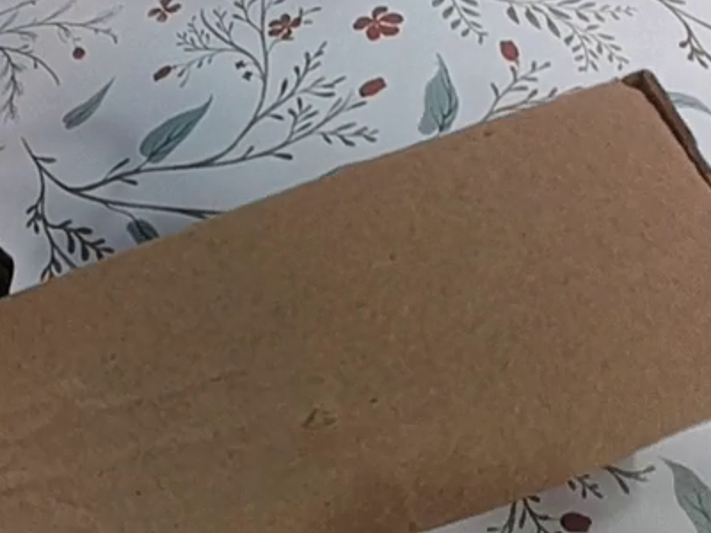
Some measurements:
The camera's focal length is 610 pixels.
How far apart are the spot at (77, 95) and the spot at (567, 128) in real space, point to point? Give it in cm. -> ~20.7 centimeters
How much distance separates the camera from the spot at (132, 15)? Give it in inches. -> ~9.2 inches
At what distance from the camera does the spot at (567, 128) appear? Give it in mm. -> ~81 millimeters
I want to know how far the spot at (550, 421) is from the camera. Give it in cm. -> ~6.8 centimeters
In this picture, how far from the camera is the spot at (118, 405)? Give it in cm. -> ~7.8 centimeters
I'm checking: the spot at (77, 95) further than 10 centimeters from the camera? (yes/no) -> Yes
